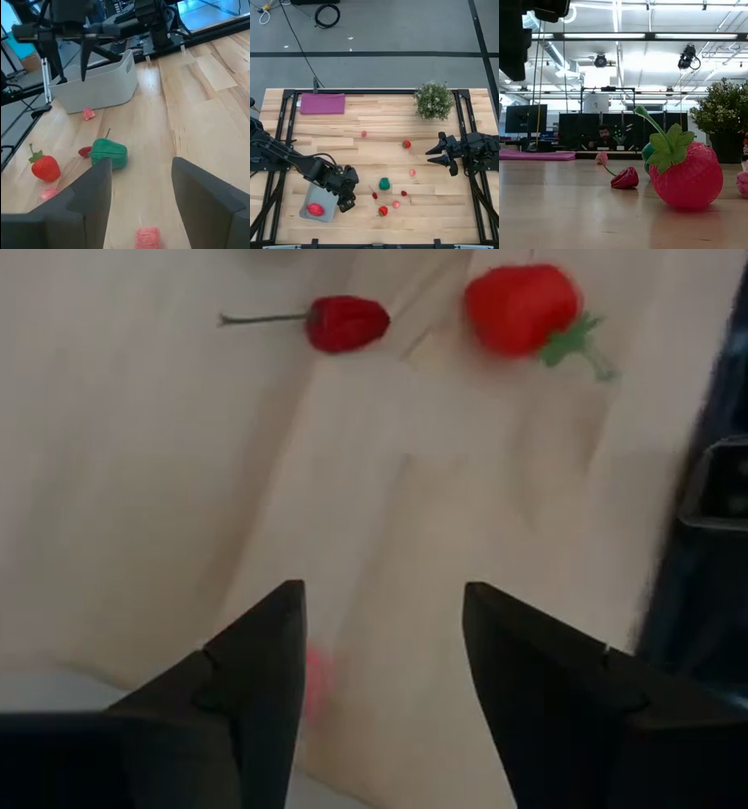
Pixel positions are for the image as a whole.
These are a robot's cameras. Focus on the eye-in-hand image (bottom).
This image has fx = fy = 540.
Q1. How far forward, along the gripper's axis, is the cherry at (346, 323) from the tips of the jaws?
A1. About 4.5 inches along the axis.

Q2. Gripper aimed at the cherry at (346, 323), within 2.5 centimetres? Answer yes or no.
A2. No

